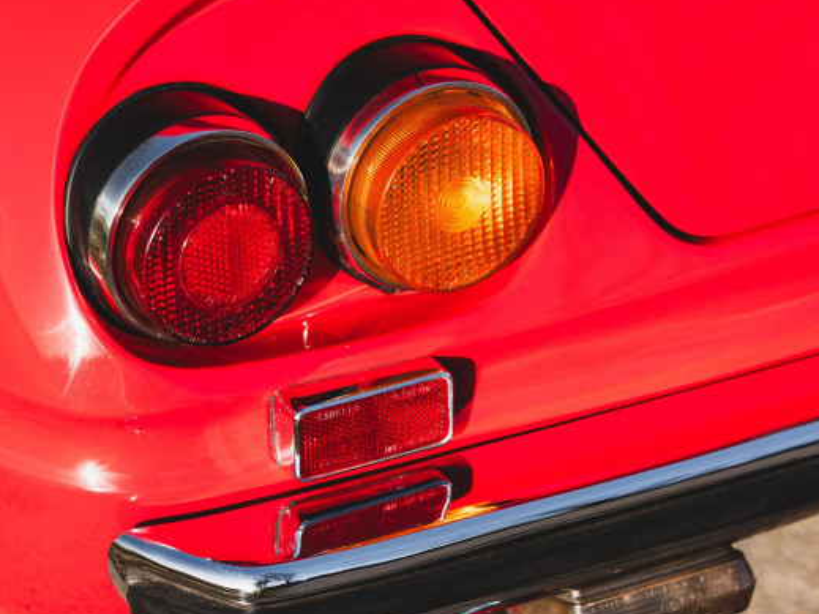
Give the depth of the red taillight lens at (201, 235) relative to the camera. Report lengths in cm. Roughly is fine. Digits only. 88
Find the distance between the rectangular side reflector at (362, 420) and the camera. Report lengths in cm. Roughly is fine. Digits only. 93
What is the depth value of the spot at (24, 122) in cm? Roughly is fine. Digits only. 89
Say how far the amber turn signal lamp at (436, 187) is from the rectangular side reflector at (362, 420). Report lengths in cm. Roughly is fine. Digits only. 12
